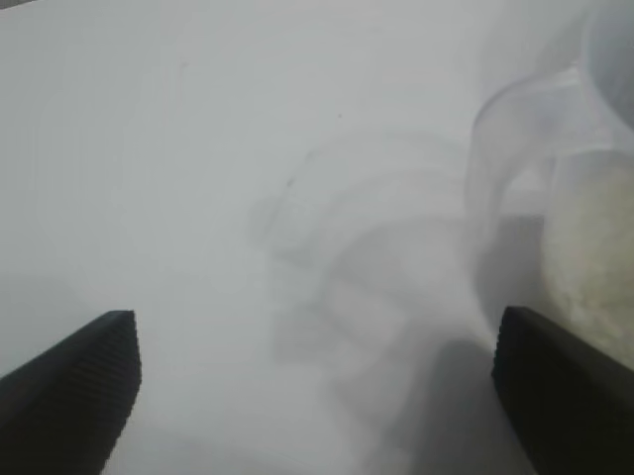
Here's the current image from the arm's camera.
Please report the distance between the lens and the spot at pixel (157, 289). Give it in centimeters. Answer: The distance between the lens and the spot at pixel (157, 289) is 17.1 centimetres.
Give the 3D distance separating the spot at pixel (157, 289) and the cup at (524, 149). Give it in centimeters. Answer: The distance from the spot at pixel (157, 289) to the cup at (524, 149) is 13.7 centimetres.
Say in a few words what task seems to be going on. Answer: Possibly reaching for a cup
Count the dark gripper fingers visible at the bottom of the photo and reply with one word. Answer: Two
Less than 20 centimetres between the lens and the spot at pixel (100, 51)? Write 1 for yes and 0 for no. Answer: 0
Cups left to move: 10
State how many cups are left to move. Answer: 10 cups
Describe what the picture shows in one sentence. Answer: A blurry close-up shows a translucent handled container with pale yellowish contents at the right edge of a plain whitish surface, with two dark gripper fingers in the lower corners.
